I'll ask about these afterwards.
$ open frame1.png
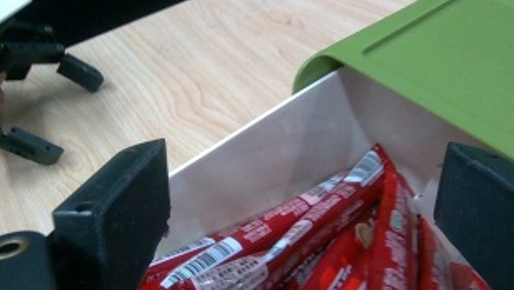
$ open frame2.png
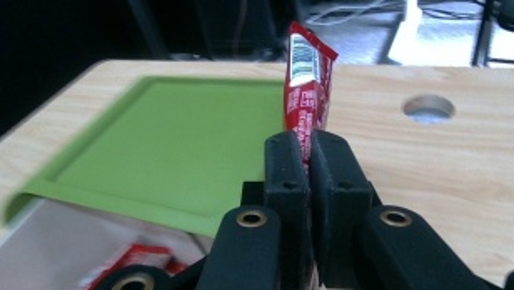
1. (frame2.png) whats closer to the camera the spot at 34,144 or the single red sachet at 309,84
the single red sachet at 309,84
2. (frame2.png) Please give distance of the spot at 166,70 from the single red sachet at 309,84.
approx. 488mm
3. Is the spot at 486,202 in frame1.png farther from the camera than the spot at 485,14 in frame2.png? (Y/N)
N
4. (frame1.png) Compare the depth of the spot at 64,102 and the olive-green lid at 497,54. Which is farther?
the spot at 64,102
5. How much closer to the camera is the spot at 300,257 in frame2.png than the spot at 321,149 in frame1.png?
116mm
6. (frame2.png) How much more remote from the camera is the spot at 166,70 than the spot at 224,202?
approx. 419mm
